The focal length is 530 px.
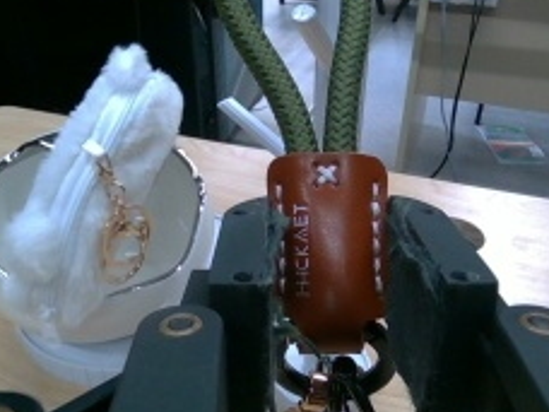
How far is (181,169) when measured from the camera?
32.7 cm

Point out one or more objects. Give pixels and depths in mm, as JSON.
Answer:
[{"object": "gold clasp", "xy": [121, 230], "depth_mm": 241}]

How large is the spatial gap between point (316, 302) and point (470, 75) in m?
1.50

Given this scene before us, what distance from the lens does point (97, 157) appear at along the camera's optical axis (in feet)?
0.75

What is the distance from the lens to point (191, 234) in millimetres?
292

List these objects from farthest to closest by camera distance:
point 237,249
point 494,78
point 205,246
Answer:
point 494,78 > point 205,246 > point 237,249

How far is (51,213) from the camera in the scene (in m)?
0.22

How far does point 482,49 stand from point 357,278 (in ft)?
4.83

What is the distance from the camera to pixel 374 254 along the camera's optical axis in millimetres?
94

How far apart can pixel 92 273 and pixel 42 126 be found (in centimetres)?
42.3

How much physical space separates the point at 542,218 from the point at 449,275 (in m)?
0.42

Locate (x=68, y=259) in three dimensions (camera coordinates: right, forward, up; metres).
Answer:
(-0.086, 0.220, -0.022)

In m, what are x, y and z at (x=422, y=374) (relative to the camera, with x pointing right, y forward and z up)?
(0.023, 0.079, -0.026)

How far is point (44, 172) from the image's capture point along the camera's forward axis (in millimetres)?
225

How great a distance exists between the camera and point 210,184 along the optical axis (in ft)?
1.61

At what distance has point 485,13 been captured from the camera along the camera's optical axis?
1.34 m

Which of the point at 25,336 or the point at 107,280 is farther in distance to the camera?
the point at 25,336

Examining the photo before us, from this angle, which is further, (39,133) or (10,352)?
(39,133)
